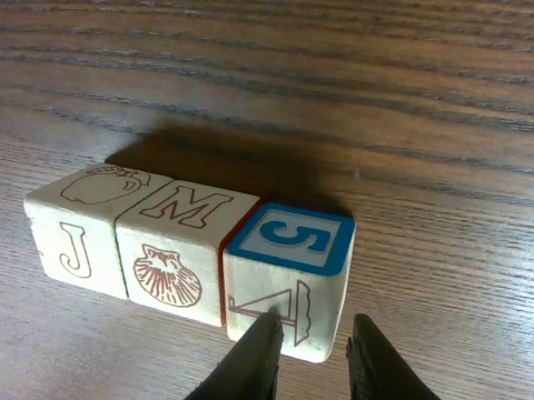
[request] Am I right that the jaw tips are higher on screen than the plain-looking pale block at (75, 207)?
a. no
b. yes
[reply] a
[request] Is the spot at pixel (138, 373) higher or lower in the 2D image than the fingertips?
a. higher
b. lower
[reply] b
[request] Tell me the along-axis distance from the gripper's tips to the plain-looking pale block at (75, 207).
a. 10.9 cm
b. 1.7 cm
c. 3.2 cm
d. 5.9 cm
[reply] b
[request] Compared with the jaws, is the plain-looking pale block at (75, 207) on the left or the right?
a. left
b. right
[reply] a
